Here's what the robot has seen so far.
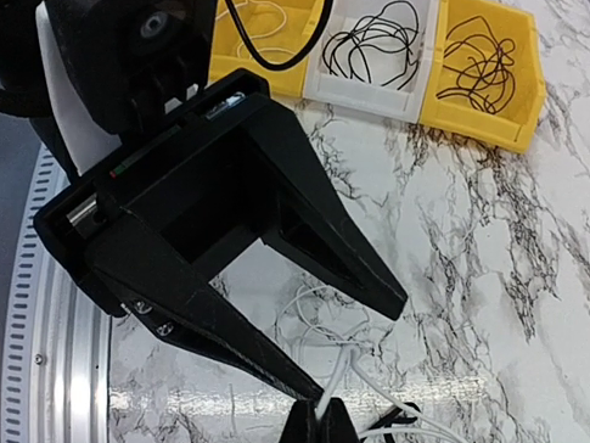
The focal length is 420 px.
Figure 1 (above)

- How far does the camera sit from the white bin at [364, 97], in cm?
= 40.1
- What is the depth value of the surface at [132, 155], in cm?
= 13.5
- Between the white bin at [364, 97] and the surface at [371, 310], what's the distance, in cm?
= 20.7
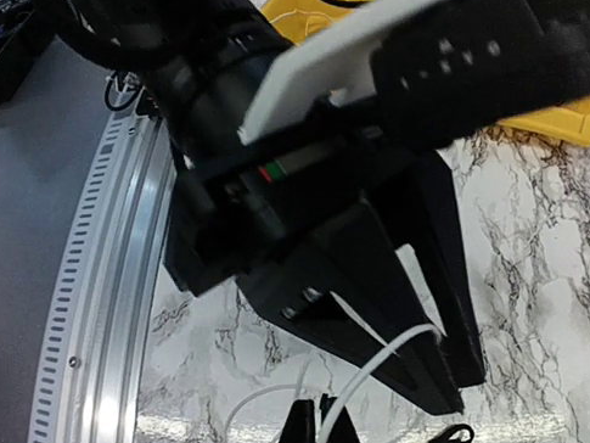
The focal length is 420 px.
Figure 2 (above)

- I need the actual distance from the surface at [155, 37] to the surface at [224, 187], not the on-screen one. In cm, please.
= 6.8
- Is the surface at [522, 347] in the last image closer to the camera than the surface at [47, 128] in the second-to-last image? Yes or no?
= No
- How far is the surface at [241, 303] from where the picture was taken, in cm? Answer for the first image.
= 36.0
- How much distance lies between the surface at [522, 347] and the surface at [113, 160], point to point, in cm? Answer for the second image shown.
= 46.2
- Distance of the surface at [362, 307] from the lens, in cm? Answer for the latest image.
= 11.1
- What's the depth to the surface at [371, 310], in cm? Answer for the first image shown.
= 35.4
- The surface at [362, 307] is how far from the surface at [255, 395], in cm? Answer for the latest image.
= 22.9
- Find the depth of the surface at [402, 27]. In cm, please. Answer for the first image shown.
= 45.4
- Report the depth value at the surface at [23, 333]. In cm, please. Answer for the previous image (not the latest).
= 35.0
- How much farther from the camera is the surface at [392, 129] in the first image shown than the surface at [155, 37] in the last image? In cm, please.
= 29.9
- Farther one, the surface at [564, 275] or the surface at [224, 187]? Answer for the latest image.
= surface at [564, 275]
